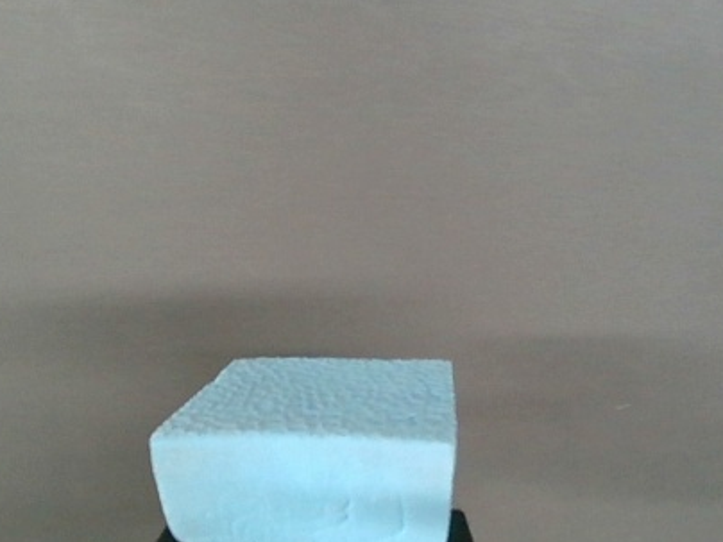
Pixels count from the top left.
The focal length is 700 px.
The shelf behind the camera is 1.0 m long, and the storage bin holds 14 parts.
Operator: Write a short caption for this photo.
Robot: A pale blue foam-like block sits at the bottom of the view against a plain brownish-grey surface.
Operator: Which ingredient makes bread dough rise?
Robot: Yeast
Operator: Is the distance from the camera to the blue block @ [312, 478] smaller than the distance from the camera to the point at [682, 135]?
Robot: Yes
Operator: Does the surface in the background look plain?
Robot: Yes, it is a mostly plain surface with some soft shadows.
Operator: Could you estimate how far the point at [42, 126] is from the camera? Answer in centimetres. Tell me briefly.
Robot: Looks like 29.7 centimetres.
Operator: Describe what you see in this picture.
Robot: A light blue block with a textured face is at the bottom of the frame, with small dark parts just visible beside it and a dull brownish-grey surface behind.
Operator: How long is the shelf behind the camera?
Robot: The shelf behind the camera is 1.0 m long.
